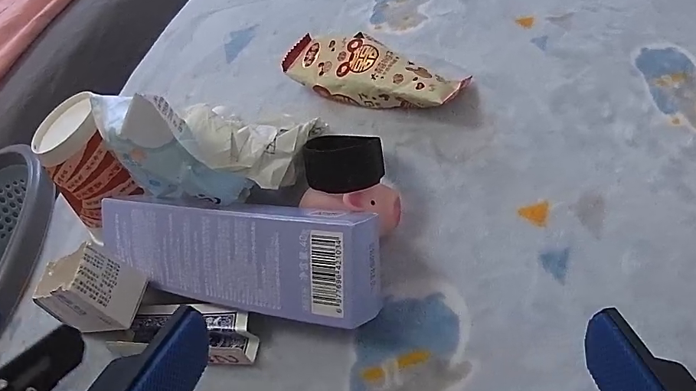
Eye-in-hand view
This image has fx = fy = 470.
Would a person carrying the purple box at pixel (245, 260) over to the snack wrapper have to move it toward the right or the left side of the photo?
right

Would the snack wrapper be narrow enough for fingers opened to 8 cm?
Yes.

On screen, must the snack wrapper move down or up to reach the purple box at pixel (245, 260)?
down

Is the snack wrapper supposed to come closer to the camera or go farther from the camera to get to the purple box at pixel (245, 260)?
closer

